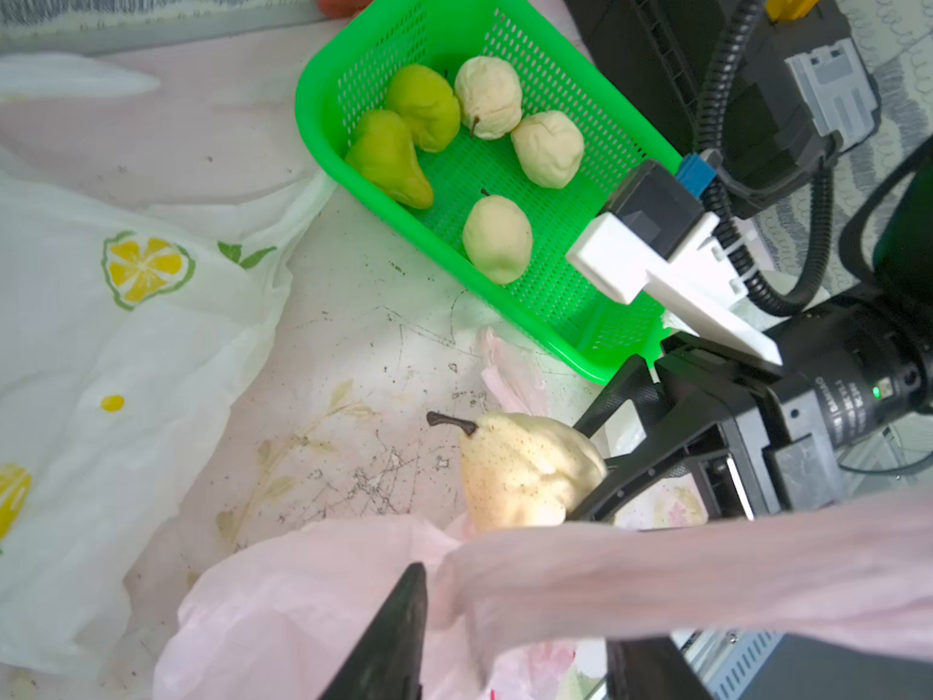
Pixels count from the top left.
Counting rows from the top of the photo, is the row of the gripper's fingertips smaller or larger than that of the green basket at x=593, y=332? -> larger
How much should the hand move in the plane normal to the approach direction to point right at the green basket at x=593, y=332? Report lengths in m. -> 0.09 m right, 0.11 m down
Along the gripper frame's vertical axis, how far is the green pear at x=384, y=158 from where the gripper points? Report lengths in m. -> 0.07 m up
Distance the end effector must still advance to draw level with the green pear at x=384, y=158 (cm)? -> 33 cm
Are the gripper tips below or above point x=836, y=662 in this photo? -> above
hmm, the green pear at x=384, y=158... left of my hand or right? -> left
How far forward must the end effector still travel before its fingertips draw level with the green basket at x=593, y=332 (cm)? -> 37 cm
